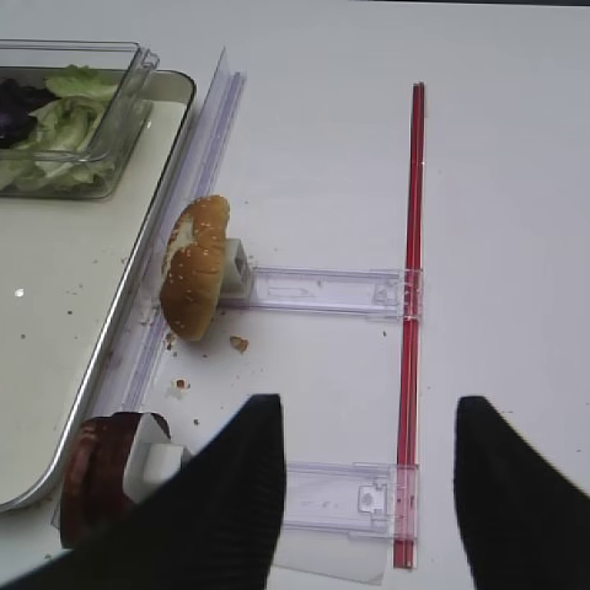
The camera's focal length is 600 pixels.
Relative to my gripper, is the tray at pixel (57, 263) on the left or the right? Answer: Left.
In which lateral direction, left or right, does the torn-patch bun sit relative to the gripper? Answer: Left.
How far does the arm still need to advance before the fingertips are even with the torn-patch bun, in mm? Answer: 215mm.
From the camera, how far is the tray at pixel (57, 263), in mm? Answer: 420mm.
